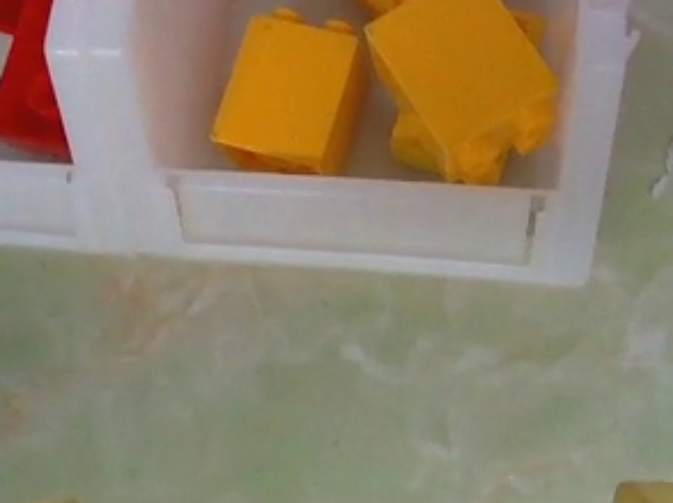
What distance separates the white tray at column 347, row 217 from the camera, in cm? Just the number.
22.7
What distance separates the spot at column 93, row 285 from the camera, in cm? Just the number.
27.8
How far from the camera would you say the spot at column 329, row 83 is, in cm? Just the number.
24.1
